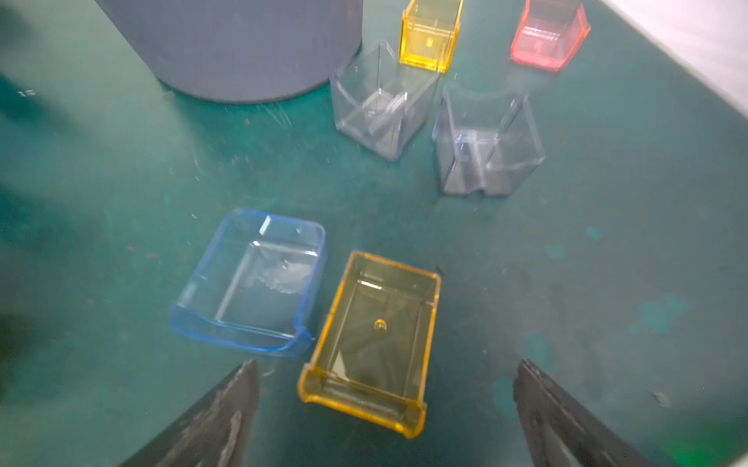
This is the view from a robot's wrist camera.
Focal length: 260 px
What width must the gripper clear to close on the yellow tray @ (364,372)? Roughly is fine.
Something like 5 centimetres.
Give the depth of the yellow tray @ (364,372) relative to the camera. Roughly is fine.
About 13 centimetres.
